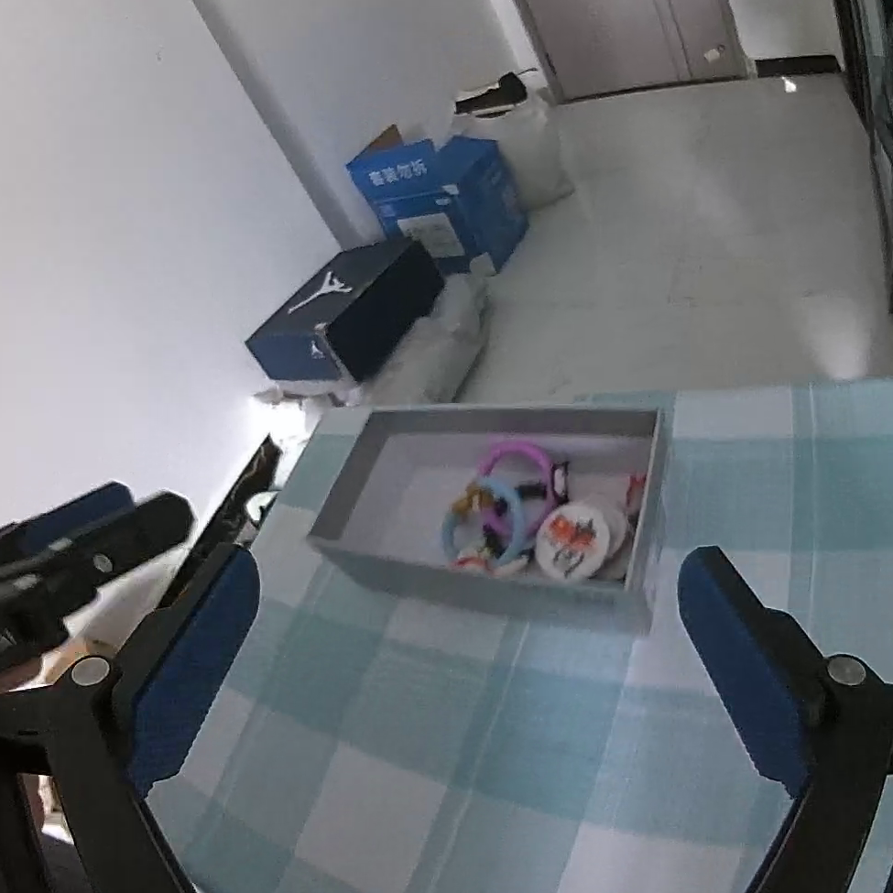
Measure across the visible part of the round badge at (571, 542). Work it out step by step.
Real size: about 4.3 cm
Edge pixels: (536, 561), (609, 524)
Size in the image = sqrt((609 - 536)^2 + (561 - 524)^2) = 82 px
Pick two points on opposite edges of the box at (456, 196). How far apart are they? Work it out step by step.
Real size: about 34.6 cm
Edge pixels: (385, 233), (508, 171)
Size in the image = sqrt((508 - 385)^2 + (233 - 171)^2) = 138 px
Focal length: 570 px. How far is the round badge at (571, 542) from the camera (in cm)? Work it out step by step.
Distance from the camera = focal length * real size / size in the image = 570 * 4.3 / 82 = 29.9 cm
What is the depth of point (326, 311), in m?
1.006
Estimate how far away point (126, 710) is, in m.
0.059
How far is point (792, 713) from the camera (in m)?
0.061
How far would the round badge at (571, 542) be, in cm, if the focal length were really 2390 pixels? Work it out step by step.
Distance from the camera = focal length * real size / size in the image = 2390 * 4.3 / 82 = 125.3 cm
